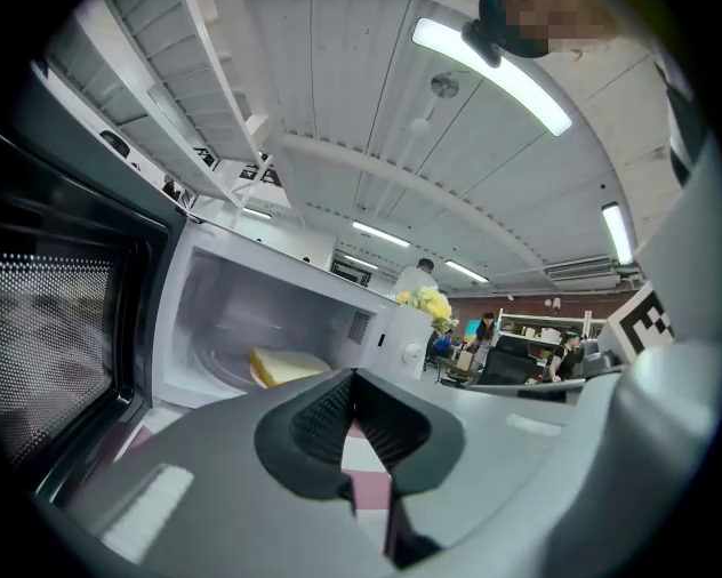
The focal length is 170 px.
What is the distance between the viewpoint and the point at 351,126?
1.58 m

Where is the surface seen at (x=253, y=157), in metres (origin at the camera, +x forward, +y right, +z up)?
(1.082, -0.905, 1.112)

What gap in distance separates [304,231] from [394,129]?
329.8cm

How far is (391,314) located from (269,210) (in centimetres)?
485.7

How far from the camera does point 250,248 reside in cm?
17.4

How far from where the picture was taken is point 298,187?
10.358 ft

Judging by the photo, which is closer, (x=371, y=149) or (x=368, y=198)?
(x=371, y=149)

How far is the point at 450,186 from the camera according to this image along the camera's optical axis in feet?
6.62

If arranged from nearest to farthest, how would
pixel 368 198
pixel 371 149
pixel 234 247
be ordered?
pixel 234 247 → pixel 371 149 → pixel 368 198

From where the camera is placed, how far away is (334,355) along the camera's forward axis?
339mm

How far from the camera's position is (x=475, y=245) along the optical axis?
3.08m

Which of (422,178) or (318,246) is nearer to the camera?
(422,178)

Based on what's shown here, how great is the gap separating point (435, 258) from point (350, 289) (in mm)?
4463

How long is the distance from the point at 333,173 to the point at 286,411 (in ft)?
10.44

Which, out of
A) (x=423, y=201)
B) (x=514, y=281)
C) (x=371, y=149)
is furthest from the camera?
(x=514, y=281)

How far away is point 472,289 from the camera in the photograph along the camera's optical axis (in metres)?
4.60

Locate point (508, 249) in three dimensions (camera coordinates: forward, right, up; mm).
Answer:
(2482, 2632, 690)

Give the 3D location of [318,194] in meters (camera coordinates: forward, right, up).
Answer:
(3.300, -0.900, 1.995)

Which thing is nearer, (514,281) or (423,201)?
(423,201)

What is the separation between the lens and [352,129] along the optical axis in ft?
5.33

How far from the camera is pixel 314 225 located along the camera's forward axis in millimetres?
4180

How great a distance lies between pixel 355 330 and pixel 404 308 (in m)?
0.10

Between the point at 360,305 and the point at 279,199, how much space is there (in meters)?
4.57
